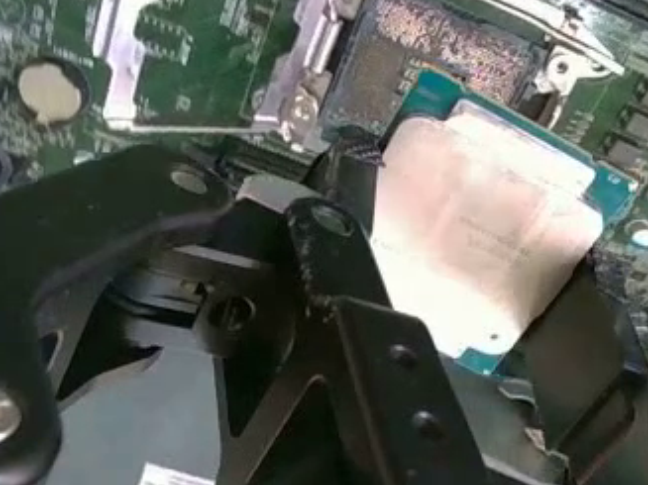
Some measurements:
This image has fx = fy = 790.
Question: Okay, the spot at (617,309) versus the spot at (486,323): which one's closer to the camera?
Answer: The spot at (617,309)

Question: What depth would a depth sensor at the camera report for the spot at (149,187)? Round it. Say it as you would aloud.
Answer: Ten centimetres

Question: the depth at the spot at (167,218)? Round it. Say it as you would aloud.
Answer: Ten centimetres

Question: Who's closer to the camera, the spot at (555,400) or the spot at (242,442)?
Answer: The spot at (242,442)

Question: How far away from the viewer does the spot at (391,50) sit? Round it. Say it as you would aloud.
Answer: Twenty-five centimetres

